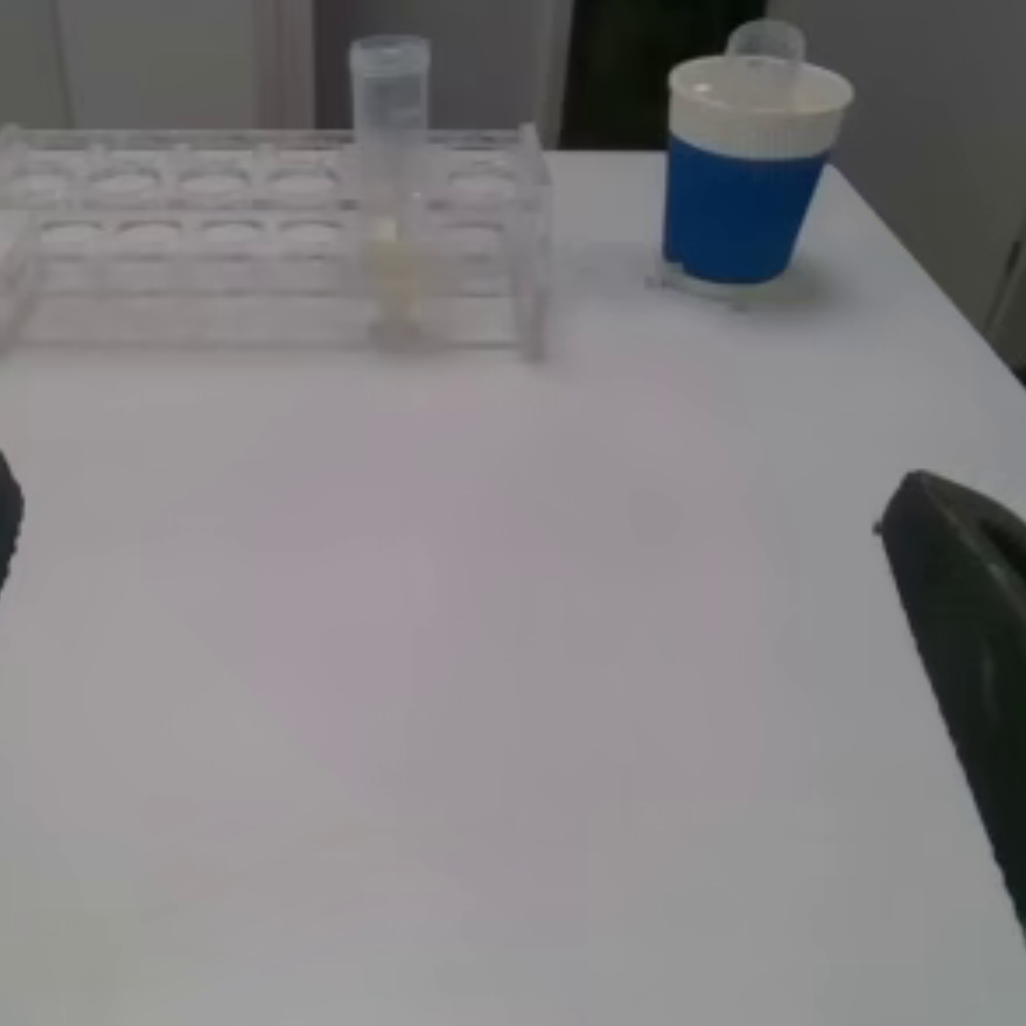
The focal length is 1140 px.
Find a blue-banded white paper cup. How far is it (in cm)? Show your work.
Location: (758, 103)
Edges: (688, 280), (784, 25)
Size in pixels = sqrt((784 - 688)^2 + (280 - 25)^2) = 272 px
True size ≈ 11.6 cm
Distance = focal length * true size / size in pixels = 1140 * 11.6 / 272 = 48.6 cm
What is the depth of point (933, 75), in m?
1.456
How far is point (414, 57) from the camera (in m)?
0.457
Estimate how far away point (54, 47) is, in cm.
133.8
